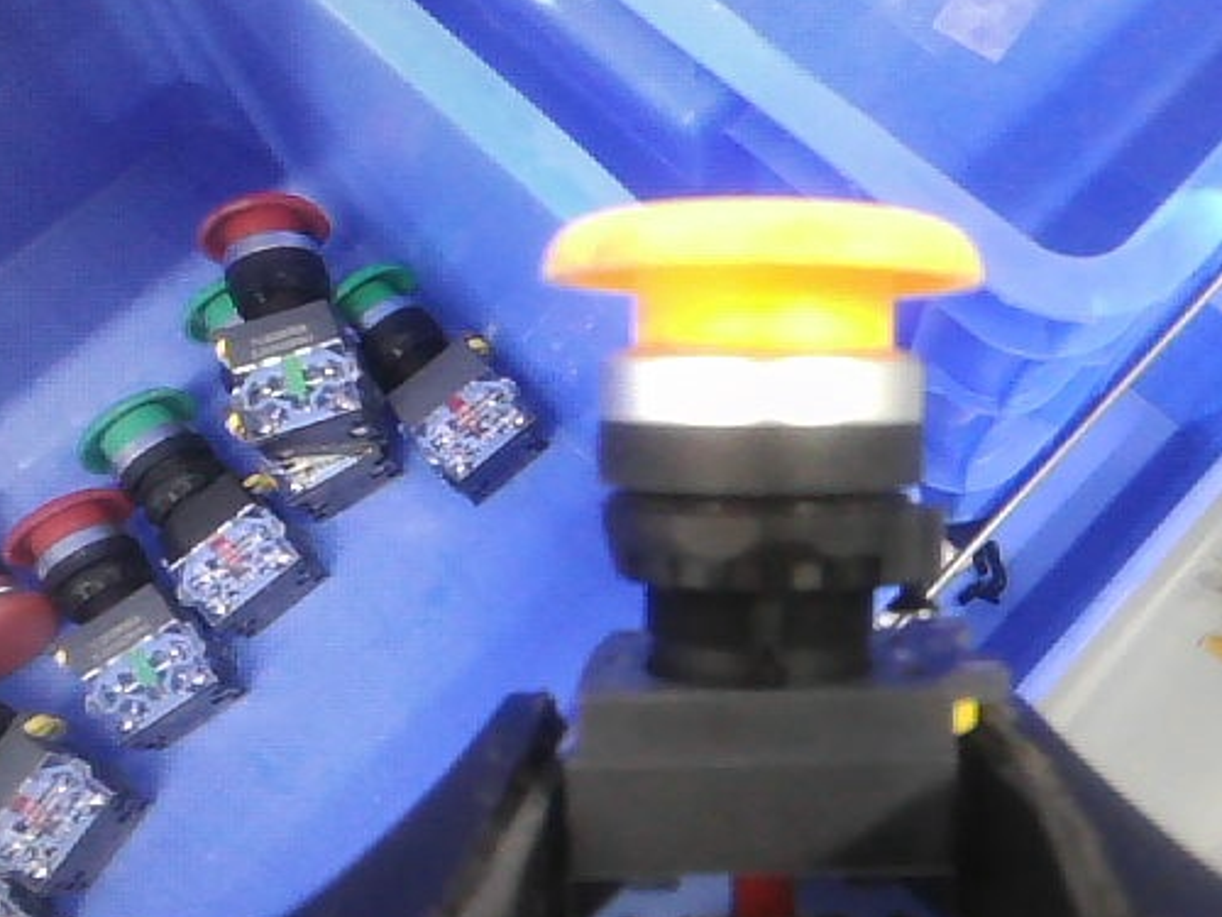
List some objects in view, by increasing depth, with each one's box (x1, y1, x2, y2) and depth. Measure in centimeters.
1. yellow plastic piece: [545, 198, 982, 355], 9.5 cm
2. yellow plastic piece: [951, 697, 980, 736], 10.5 cm
3. yellow plastic piece: [22, 714, 68, 741], 35.4 cm

